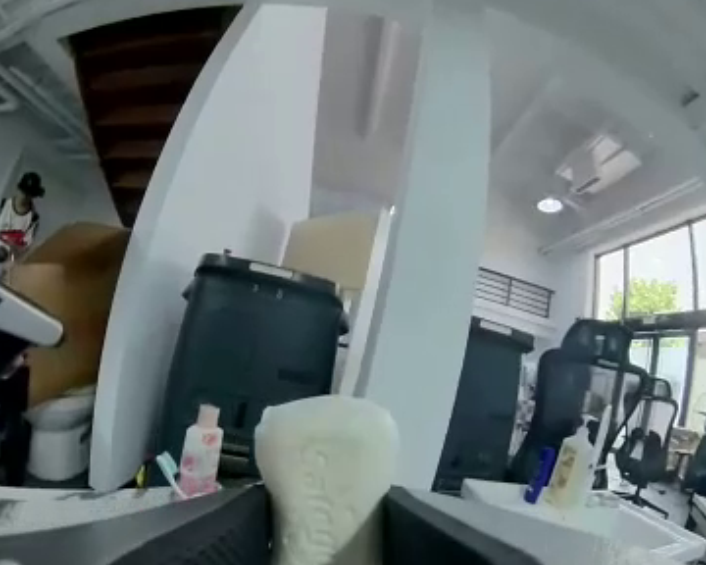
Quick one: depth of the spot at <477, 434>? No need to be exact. 91 centimeters
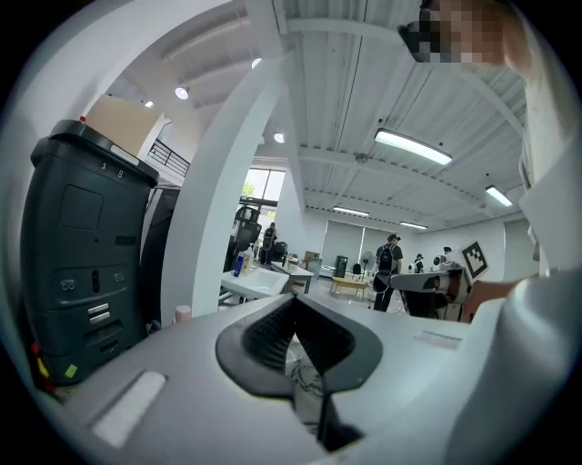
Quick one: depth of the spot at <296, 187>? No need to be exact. 340 centimeters
